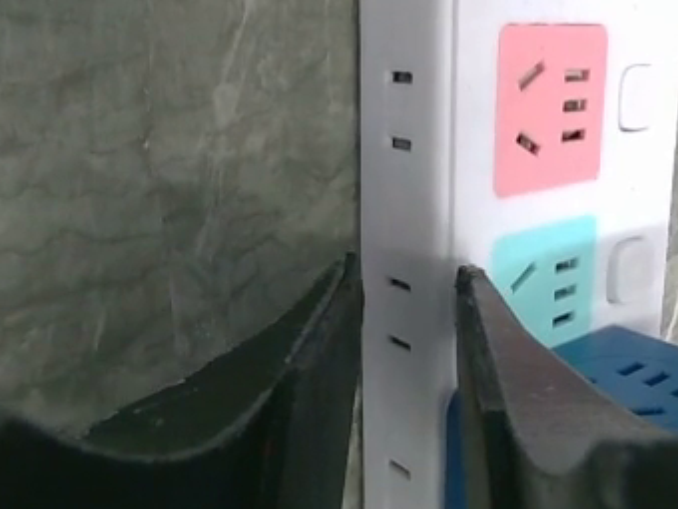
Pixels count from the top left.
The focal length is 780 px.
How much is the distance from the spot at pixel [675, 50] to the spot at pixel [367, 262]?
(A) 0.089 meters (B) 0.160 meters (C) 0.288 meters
A

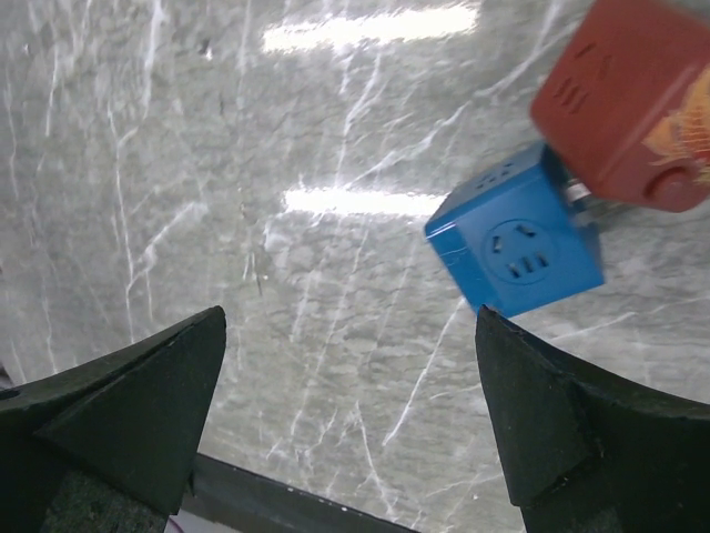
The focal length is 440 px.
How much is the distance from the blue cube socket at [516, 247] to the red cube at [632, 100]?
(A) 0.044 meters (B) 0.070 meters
B

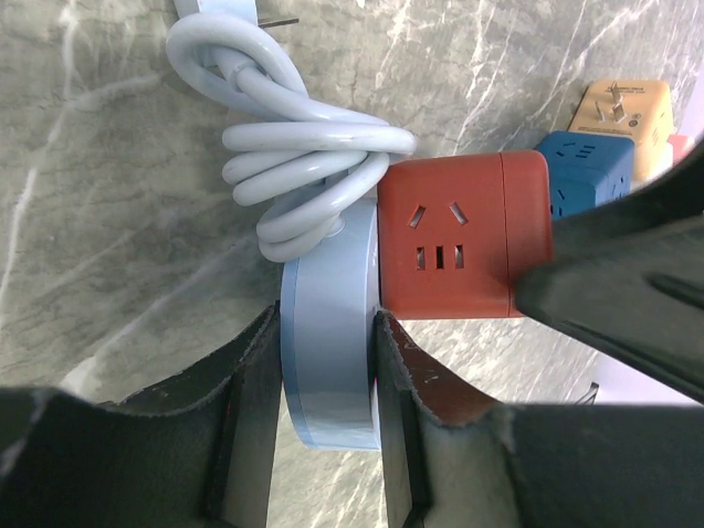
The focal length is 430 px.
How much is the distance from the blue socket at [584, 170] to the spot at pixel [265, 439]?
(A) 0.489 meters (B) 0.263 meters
B

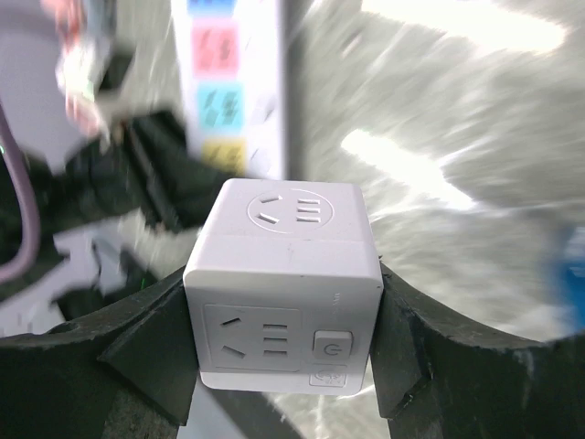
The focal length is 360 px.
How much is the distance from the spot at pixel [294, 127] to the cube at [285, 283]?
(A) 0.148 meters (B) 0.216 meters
B

